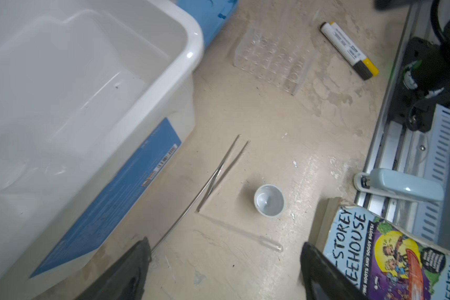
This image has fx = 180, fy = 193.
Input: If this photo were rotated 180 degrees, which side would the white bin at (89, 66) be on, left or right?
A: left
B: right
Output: B
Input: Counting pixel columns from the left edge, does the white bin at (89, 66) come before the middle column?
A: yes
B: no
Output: A
